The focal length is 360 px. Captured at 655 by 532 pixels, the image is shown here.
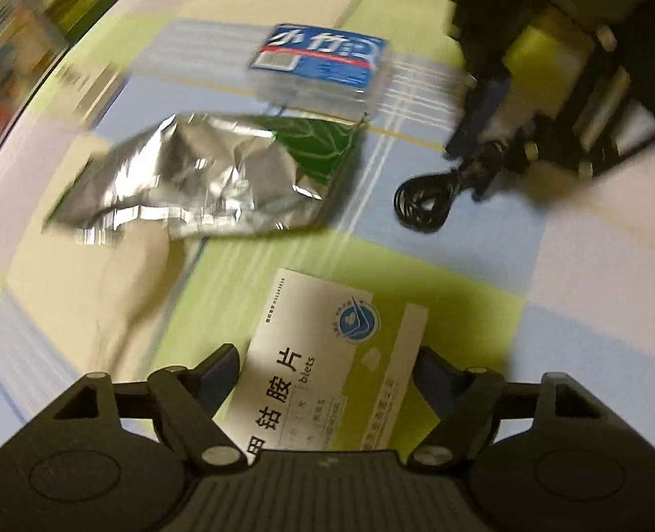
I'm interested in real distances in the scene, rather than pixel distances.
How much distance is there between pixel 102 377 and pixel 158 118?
0.21m

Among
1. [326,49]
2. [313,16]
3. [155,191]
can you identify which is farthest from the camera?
[313,16]

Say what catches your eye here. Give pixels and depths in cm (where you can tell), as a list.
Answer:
- cable (420, 201)
- white-and-green medicine box (330, 342): 13.9 cm

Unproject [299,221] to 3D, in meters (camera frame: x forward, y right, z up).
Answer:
(0.152, -0.012, 0.019)

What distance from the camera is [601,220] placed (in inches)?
6.47

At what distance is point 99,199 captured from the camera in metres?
0.16

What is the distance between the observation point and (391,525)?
0.04 metres

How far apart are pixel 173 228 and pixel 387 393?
128 mm

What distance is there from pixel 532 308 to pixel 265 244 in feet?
0.46

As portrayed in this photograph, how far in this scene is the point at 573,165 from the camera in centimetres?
11.3

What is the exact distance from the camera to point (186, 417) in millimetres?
73

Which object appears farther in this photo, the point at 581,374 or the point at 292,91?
the point at 292,91

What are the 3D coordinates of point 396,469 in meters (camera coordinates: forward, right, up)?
(0.057, 0.012, -0.037)

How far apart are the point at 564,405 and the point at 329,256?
130 millimetres

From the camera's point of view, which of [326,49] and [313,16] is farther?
[313,16]

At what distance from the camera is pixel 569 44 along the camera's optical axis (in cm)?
20.4

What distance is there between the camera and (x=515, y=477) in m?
0.05

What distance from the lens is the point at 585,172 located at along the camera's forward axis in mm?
107
